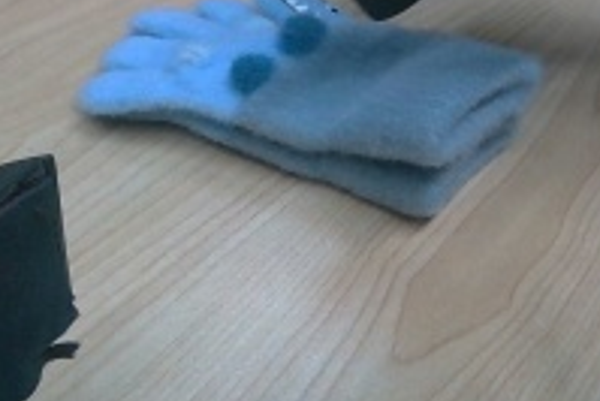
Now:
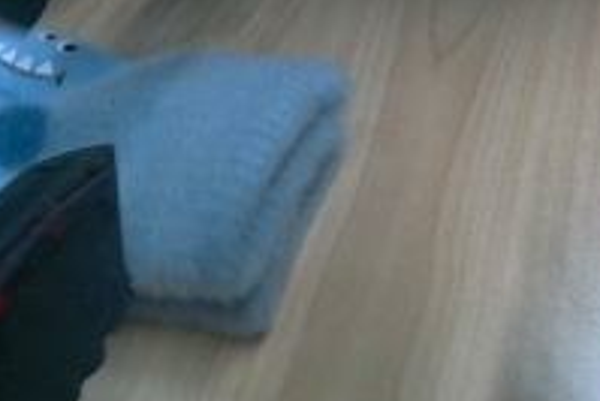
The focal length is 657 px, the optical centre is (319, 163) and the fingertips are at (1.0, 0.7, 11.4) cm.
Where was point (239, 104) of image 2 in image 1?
[463, 60]
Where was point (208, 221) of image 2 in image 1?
[428, 105]
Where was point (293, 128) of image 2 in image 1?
[494, 88]
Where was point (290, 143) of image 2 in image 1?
[491, 93]
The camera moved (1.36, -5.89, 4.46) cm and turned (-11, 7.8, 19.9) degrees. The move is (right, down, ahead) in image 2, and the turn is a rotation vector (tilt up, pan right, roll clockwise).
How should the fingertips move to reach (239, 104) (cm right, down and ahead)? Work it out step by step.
In image 1: (463, 60)
Lens distortion: small
Without the rotation = (463, 60) rotated by (11, -7.8, -19.9) degrees = (311, -100)
Disparity in y = -100 - 104 = -204 px
Pixels from centre = -100 - 163 = -263 px
Depth = (focal length * move down - pixels from centre * move ahead) / disparity = (657 * (-5.89) - (-263) * 4.46) / (-204) = (-3869.73 - (-1172.98)) / (-204) = -2696.75 / (-204) = 13.2 cm
Right of the camera = (x - centre x) * depth / focal length = (239 - 319) * 13.2 / 657 = -1.6 cm
Down from the camera = (y - centre y) * depth / focal length = (104 - 163) * 13.2 / 657 = -1.2 cm
From the fingertips = (right, down, depth) - fingertips = (-1.6, -1.2, 13.2) - (1.0, 0.7, 11.4) = (-2.6, -1.9, 1.8) cm
Is that point where the fingertips would close? no
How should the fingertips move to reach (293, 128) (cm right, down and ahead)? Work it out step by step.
In image 1: (494, 88)
Lens distortion: small
Without the rotation = (494, 88) rotated by (11, -7.8, -19.9) degrees = (350, -81)
Disparity in y = -81 - 128 = -209 px
Pixels from centre = -81 - 163 = -244 px
Depth = (focal length * move down - pixels from centre * move ahead) / disparity = (657 * (-5.89) - (-244) * 4.46) / (-209) = (-3869.73 - (-1088.24)) / (-209) = -2781.49 / (-209) = 13.3 cm
Right of the camera = (x - centre x) * depth / focal length = (293 - 319) * 13.3 / 657 = -0.5 cm
Down from the camera = (y - centre y) * depth / focal length = (128 - 163) * 13.3 / 657 = -0.7 cm
From the fingertips = (right, down, depth) - fingertips = (-0.5, -0.7, 13.3) - (1.0, 0.7, 11.4) = (-1.5, -1.4, 1.9) cm
Is that point where the fingertips would close? no
